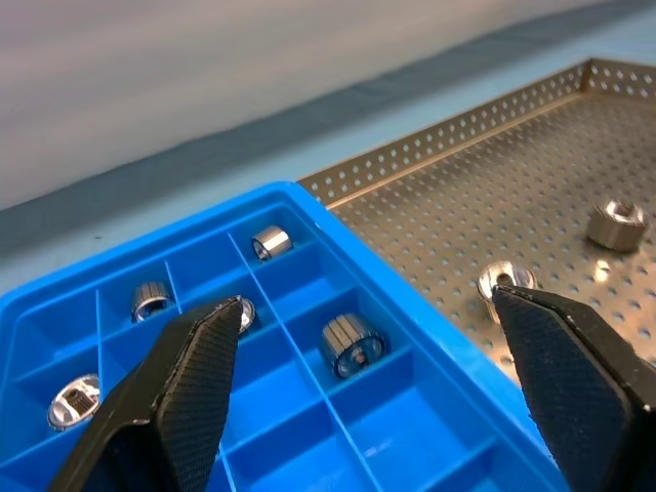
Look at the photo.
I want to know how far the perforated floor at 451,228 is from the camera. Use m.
Roughly 0.330 m

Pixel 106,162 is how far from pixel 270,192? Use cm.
Roughly 32.0 cm

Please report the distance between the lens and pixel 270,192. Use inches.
Roughly 12.0 in

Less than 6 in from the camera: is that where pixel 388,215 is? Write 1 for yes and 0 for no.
0

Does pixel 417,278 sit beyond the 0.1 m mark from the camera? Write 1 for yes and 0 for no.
1

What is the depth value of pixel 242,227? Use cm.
Roughly 30.2 cm

